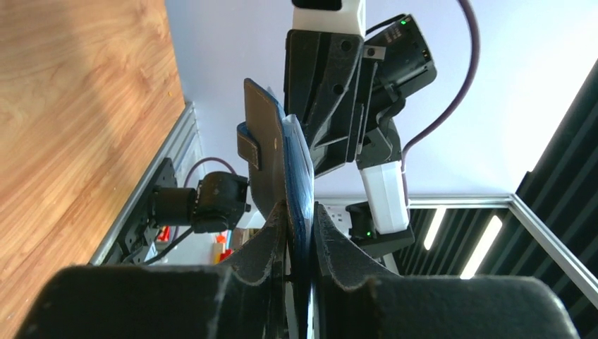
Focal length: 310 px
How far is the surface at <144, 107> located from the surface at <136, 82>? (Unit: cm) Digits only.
4.2

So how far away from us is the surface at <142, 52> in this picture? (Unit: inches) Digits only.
18.0

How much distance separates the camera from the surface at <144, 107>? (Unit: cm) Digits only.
46.6

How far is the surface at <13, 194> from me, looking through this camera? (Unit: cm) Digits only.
23.8

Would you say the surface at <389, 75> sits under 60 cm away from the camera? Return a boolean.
True

